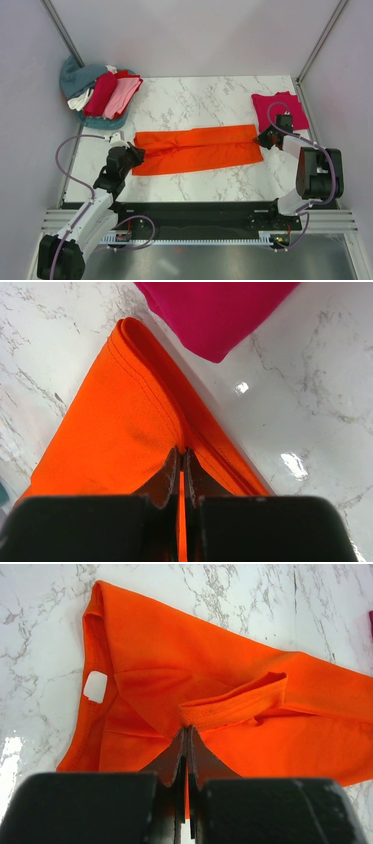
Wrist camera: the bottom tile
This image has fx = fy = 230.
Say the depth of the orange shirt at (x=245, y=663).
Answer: 291 millimetres
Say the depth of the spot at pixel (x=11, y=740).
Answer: 174 millimetres
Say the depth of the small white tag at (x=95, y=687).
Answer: 203 millimetres
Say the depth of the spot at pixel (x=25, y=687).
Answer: 184 millimetres
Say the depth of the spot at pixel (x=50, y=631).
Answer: 199 millimetres
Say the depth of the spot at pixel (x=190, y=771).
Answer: 82 millimetres
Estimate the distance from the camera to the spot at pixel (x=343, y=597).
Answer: 492 millimetres
